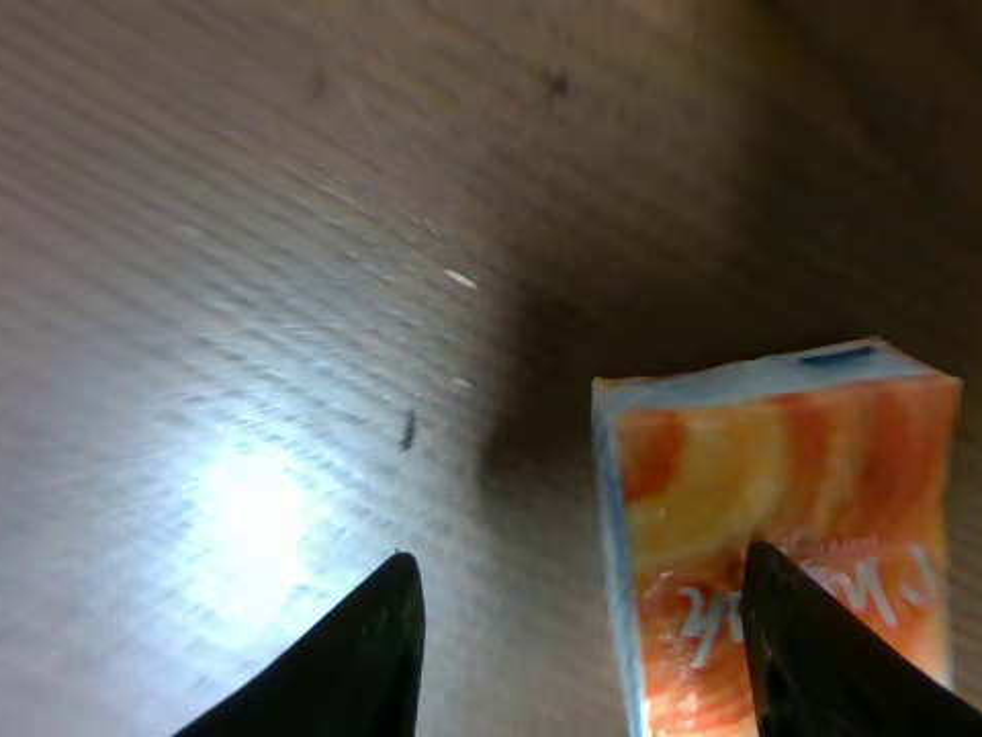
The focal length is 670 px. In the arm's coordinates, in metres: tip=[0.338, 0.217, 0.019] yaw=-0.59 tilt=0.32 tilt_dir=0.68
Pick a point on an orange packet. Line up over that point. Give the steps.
Orange packet: pixel (782, 449)
Spot straight below the gripper: (554, 535)
Offset right in the picture ≈ 0.030 m
Offset up in the picture ≈ 0.023 m
Picture right, in the arm's axes = (cos(yaw), sin(yaw)) = (cos(-0.59), sin(-0.59)) = (0.831, -0.556)
Picture up, in the arm's axes = (-sin(yaw), cos(yaw)) = (0.556, 0.831)
Move = offset right × picture right + offset up × picture up = 0.030 × (0.831, -0.556) + 0.023 × (0.556, 0.831) = (0.038, 0.002) m
Goal = tip + move = (0.338, 0.217) + (0.038, 0.002) = (0.376, 0.219) m
Length of the move = √(0.038² + 0.002²) = 0.038 m
Lined up already (within 0.02 m)? 0.038 ≥ 0.02, so no
